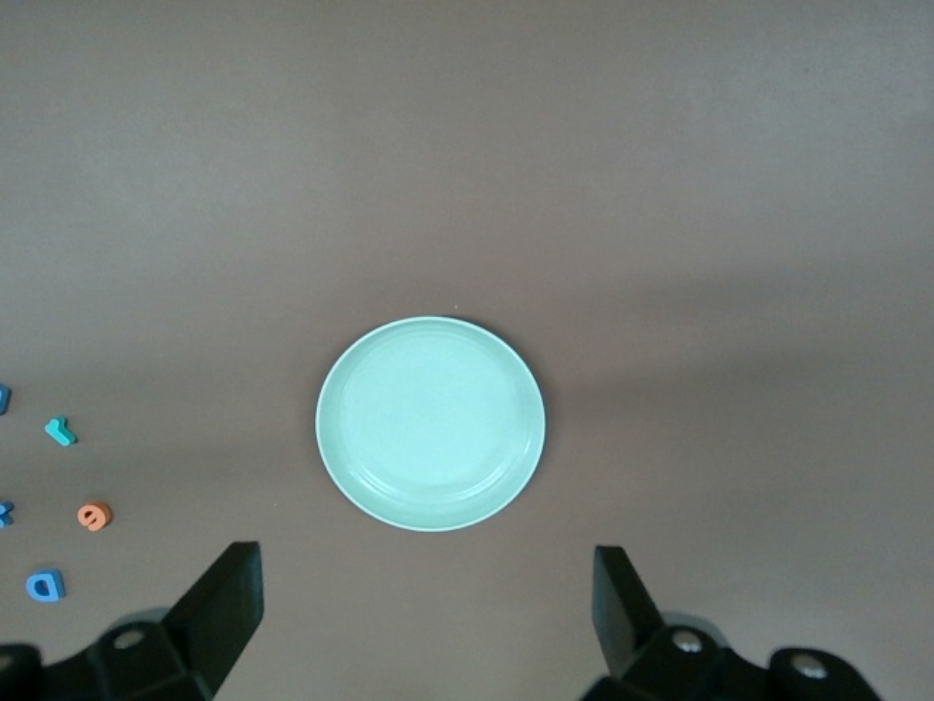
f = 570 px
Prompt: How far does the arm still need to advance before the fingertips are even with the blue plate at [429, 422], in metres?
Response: 0.337 m

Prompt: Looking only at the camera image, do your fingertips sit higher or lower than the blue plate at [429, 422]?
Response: lower

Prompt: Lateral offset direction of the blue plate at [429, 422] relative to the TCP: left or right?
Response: left

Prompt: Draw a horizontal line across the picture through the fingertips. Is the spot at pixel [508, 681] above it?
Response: no

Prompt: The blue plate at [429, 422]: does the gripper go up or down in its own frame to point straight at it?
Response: down

